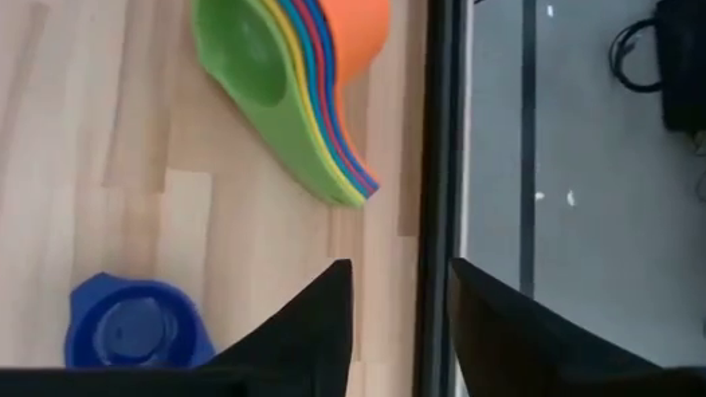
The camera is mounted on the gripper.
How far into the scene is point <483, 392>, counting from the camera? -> 83 millimetres
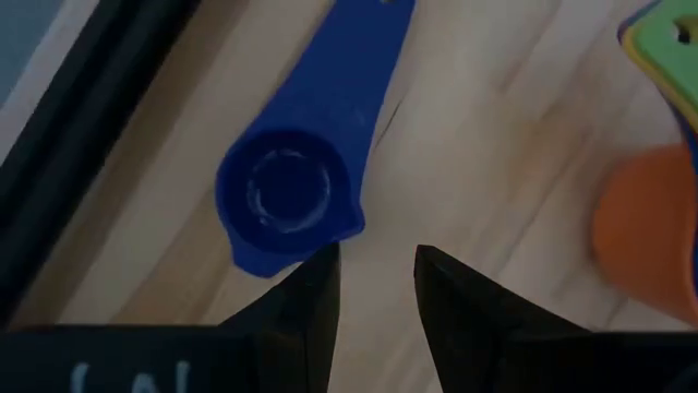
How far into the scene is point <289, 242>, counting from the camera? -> 145 millimetres
